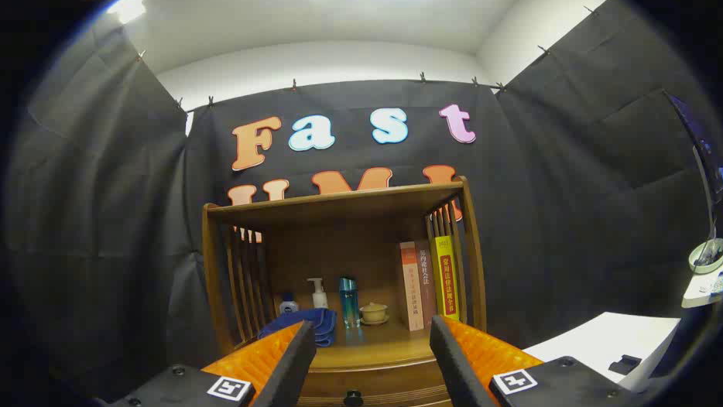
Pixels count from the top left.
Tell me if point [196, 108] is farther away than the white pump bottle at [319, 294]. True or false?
True
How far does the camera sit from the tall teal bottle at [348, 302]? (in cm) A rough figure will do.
71
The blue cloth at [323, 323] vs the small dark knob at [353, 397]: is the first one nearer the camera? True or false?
False
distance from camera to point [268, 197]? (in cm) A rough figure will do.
117
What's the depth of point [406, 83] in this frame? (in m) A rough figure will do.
1.48
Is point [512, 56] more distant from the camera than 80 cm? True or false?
True
